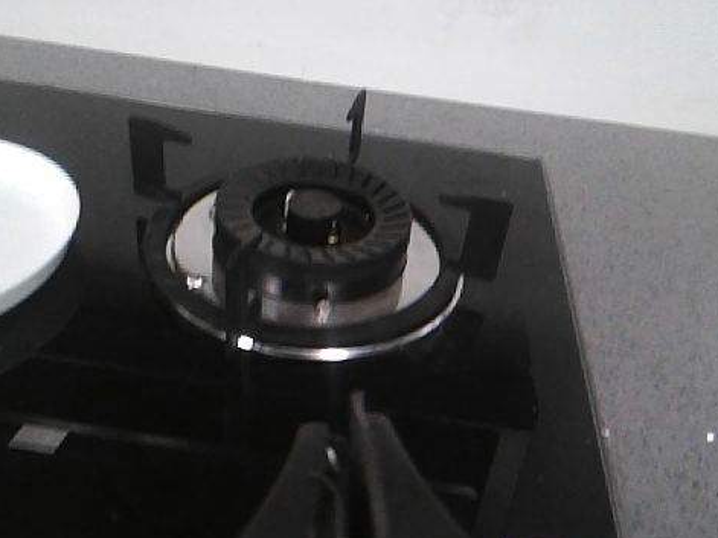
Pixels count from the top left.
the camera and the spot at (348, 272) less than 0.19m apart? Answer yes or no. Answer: No.
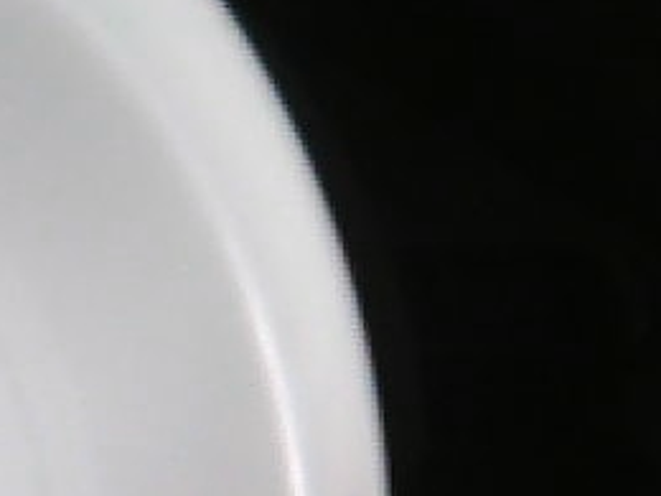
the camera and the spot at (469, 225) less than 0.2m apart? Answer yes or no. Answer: Yes.
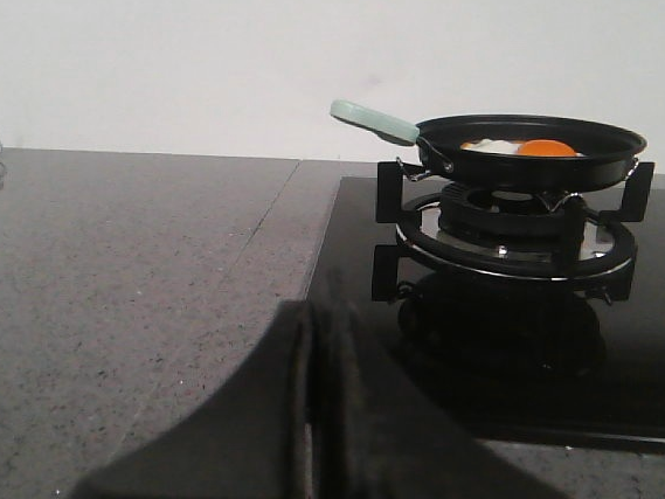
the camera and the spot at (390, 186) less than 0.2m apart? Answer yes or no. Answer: No.
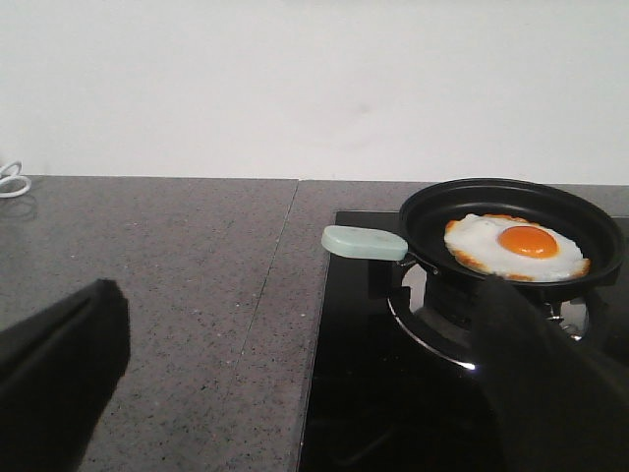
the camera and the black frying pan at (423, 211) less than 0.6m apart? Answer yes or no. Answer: Yes.
